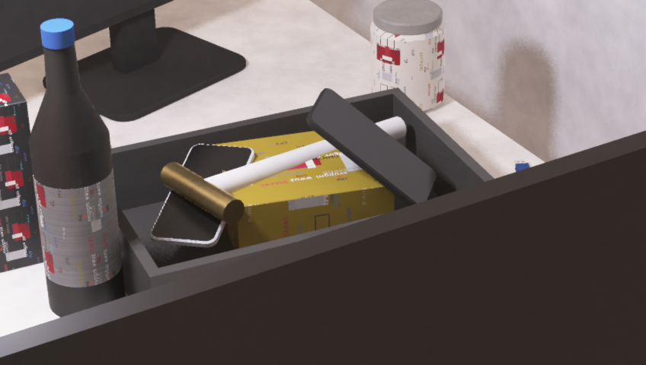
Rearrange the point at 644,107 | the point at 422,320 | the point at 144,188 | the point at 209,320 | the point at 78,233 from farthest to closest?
the point at 644,107 > the point at 144,188 > the point at 78,233 > the point at 422,320 > the point at 209,320

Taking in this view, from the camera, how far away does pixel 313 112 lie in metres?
1.68

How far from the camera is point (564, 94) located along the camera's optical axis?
2.16 meters

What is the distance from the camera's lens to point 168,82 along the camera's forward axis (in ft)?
6.75

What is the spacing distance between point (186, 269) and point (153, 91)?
0.52m

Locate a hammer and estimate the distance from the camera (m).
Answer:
(239, 178), 1.696 m

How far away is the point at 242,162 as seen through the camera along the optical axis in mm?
1739

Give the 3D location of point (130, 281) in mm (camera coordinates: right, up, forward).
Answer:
(-190, -98, 1638)

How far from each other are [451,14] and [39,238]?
2.820 feet

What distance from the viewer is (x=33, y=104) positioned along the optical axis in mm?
2035

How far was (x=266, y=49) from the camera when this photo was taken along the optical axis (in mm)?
2160

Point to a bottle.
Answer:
(74, 185)

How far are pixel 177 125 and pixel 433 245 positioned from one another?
91.4cm

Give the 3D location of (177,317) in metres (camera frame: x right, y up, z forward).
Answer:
(-0.090, -0.083, 1.022)

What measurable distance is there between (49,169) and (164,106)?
487mm

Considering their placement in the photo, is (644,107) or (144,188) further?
(644,107)

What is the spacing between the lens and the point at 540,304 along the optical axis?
3.889ft

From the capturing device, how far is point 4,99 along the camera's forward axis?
1631 mm

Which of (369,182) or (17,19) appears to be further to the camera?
(17,19)
